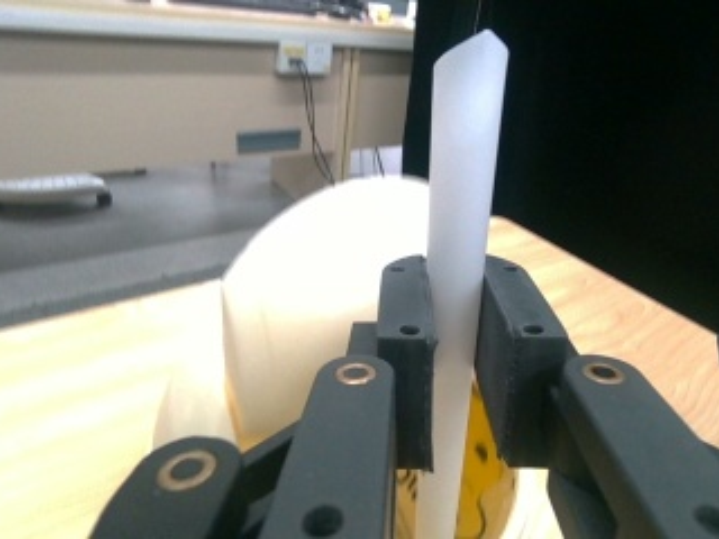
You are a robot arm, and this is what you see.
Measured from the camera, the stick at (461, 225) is 4 inches away.
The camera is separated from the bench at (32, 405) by 14 inches.
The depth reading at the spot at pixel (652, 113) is 43 inches.
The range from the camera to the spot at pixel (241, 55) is 55 inches.
